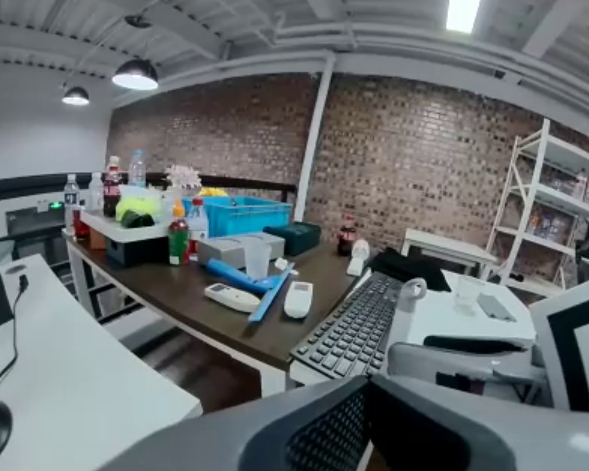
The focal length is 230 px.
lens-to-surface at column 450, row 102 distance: 6.1 feet
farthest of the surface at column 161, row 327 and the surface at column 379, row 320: the surface at column 161, row 327
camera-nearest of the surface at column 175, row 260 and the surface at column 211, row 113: the surface at column 175, row 260
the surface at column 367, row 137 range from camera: 7.6 feet
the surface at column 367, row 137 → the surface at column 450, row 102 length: 3.2 feet
